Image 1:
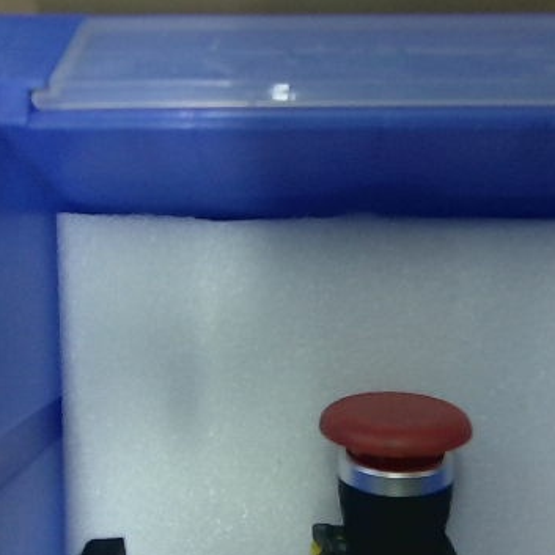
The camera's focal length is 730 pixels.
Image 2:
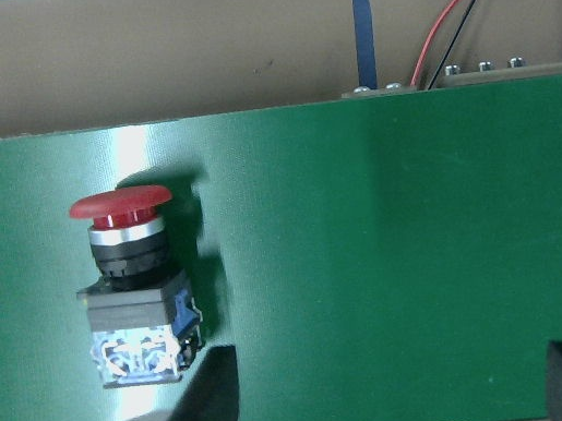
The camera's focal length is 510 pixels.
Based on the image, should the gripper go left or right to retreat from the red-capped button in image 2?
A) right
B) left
A

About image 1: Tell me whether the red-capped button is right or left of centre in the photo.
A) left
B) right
B

